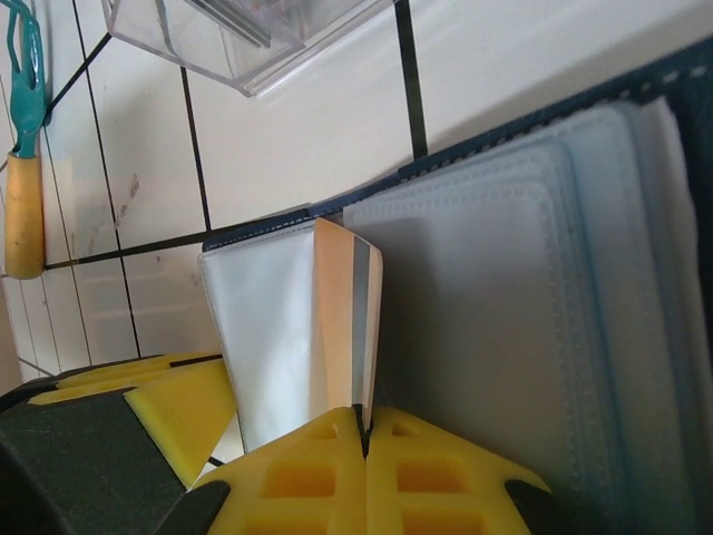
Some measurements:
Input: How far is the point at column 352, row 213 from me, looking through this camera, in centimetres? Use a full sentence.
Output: The depth at the point at column 352, row 213 is 10.4cm.
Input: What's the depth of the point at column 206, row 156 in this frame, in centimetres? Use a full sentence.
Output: In this image, the depth of the point at column 206, row 156 is roughly 16.1cm.
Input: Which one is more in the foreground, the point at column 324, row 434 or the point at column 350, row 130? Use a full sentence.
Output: Looking at the point at column 324, row 434 and the point at column 350, row 130, what sits nearer the lens is the point at column 324, row 434.
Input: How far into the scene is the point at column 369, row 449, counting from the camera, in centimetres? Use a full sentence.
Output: The photo places the point at column 369, row 449 at a depth of 7.2cm.
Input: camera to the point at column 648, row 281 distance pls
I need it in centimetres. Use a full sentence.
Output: The point at column 648, row 281 appears at a camera distance of 6.0cm.
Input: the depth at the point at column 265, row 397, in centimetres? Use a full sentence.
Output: Relative to the camera, the point at column 265, row 397 sits at a depth of 14.0cm.
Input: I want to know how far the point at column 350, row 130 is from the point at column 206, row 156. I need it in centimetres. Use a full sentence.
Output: The segment joining the point at column 350, row 130 and the point at column 206, row 156 has a length of 7.3cm.
